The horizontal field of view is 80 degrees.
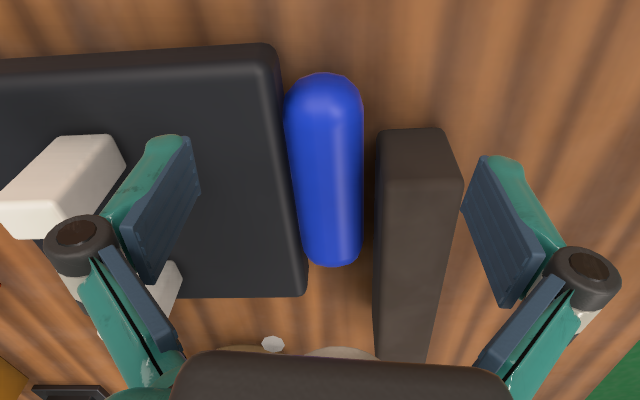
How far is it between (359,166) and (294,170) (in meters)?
0.035

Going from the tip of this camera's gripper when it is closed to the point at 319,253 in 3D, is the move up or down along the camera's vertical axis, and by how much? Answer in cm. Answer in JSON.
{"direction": "down", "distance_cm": 4.3}

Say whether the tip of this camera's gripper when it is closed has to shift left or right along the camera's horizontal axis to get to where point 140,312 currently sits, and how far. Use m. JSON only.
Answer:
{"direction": "left", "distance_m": 0.041}

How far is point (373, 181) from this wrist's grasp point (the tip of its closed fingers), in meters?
0.121

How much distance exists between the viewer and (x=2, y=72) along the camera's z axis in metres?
0.183

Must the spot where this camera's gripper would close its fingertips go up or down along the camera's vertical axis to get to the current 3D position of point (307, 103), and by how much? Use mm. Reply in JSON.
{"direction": "up", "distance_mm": 35}

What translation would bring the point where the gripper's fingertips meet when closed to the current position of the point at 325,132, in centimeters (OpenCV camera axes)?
(-0.2, -2.2, 4.5)

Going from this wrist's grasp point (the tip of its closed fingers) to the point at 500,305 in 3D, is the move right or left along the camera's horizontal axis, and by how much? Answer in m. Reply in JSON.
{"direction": "right", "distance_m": 0.047}

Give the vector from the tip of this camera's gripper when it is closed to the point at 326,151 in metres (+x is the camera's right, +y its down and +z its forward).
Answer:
(-0.001, -0.014, 0.052)

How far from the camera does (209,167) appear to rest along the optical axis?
20.6 cm

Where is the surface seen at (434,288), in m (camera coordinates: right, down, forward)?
(0.071, 0.055, 0.236)

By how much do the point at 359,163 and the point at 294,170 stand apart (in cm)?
3.5

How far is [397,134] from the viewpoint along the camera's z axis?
0.715 ft

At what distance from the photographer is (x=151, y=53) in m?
0.188

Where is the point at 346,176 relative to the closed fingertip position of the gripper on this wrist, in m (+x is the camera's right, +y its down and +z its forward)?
(0.009, -0.003, 0.065)

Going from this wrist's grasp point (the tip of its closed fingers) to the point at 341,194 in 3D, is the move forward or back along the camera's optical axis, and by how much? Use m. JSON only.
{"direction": "forward", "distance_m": 0.072}

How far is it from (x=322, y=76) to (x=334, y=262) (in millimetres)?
116

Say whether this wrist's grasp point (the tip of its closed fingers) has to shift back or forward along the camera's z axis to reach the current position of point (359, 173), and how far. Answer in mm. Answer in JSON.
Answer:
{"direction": "forward", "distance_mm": 71}

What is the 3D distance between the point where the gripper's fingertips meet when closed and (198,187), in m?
0.049

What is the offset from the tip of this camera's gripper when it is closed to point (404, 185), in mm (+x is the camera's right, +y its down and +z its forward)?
(37, 3, 50)
